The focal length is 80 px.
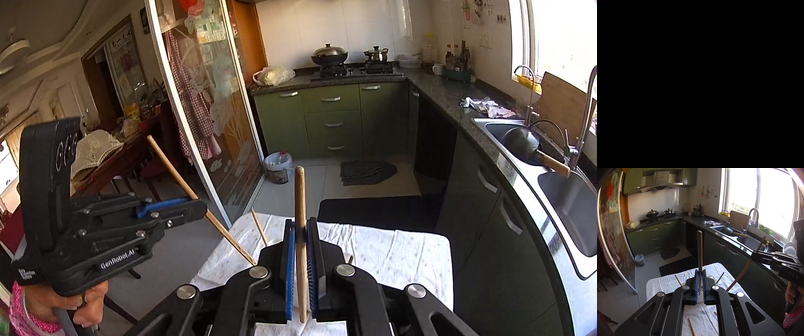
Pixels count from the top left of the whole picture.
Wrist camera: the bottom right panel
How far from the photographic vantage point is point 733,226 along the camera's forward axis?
1156 mm

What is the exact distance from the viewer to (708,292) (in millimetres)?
76

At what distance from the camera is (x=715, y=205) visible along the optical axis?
1.433 m

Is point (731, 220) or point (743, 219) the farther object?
point (731, 220)

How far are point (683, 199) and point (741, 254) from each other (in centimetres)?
218.0

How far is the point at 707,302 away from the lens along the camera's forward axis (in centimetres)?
6.7

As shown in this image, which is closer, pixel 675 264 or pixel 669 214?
pixel 675 264

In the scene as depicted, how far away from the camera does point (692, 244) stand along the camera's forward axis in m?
1.578

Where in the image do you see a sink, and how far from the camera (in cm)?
[745,240], 99.2 cm

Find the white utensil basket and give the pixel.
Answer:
(711, 278)

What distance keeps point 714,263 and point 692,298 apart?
0.579 meters

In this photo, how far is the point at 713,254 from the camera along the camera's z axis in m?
1.083

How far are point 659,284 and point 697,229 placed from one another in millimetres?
1005

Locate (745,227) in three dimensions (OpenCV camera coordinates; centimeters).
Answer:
(64.7, -35.0, 94.9)

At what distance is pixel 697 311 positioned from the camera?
328 mm

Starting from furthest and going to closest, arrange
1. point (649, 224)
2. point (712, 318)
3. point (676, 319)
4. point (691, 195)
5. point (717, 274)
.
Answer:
point (691, 195) → point (649, 224) → point (717, 274) → point (712, 318) → point (676, 319)

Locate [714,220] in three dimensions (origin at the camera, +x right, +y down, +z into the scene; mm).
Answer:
(293, -639, 1486)

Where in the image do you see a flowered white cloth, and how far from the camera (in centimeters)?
[661,284], 44.5 centimeters

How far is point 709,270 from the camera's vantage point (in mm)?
577

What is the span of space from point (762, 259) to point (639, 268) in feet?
6.427

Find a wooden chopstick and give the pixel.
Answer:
[699, 252]
